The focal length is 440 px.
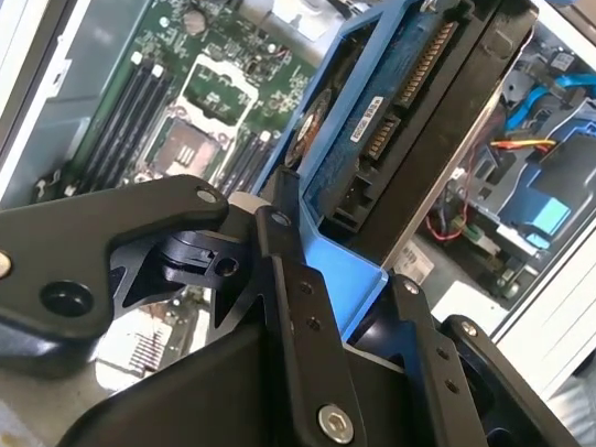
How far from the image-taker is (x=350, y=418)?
6.7 centimetres

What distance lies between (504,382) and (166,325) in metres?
0.445

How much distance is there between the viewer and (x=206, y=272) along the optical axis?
0.357 feet

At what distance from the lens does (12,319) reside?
0.200 ft

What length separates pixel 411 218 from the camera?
134 mm

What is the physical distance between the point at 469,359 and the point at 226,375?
0.067 meters

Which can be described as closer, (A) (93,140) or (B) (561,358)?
(A) (93,140)

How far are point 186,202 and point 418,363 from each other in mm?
64

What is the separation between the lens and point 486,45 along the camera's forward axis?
0.125m

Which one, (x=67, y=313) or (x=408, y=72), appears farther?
(x=408, y=72)

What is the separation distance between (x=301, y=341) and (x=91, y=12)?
31.8 centimetres

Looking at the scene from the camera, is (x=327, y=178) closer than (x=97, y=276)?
No

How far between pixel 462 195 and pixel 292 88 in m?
0.202

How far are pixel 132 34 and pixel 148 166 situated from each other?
129mm

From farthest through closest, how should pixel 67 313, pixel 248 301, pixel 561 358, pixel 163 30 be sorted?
pixel 561 358 → pixel 163 30 → pixel 248 301 → pixel 67 313

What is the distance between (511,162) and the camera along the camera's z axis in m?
0.370

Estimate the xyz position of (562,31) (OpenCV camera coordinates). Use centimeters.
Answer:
(18.6, -13.5, 30.1)

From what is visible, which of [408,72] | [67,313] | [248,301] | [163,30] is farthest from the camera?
[163,30]

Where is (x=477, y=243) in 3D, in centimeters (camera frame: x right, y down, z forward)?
(17.8, 2.0, 42.6)

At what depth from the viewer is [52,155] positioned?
41.0cm

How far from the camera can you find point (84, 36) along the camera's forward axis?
1.052ft

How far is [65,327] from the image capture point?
6.4 centimetres

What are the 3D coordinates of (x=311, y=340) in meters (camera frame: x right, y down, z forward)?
(0.002, 0.021, 0.079)
